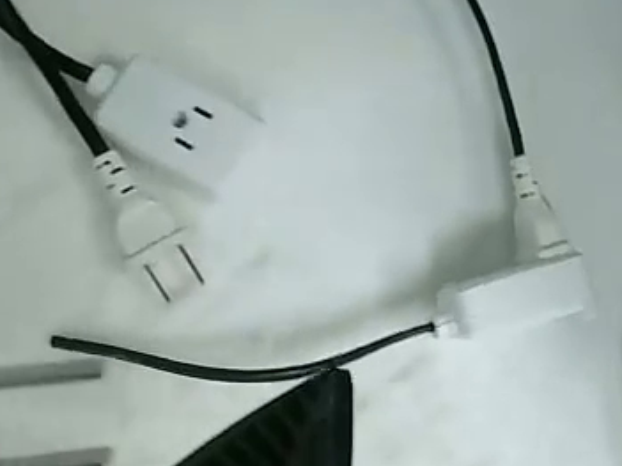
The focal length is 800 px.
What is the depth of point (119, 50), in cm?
26.9
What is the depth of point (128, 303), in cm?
27.4
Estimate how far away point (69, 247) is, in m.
0.271
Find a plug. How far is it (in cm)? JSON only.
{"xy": [169, 121], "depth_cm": 25.7}
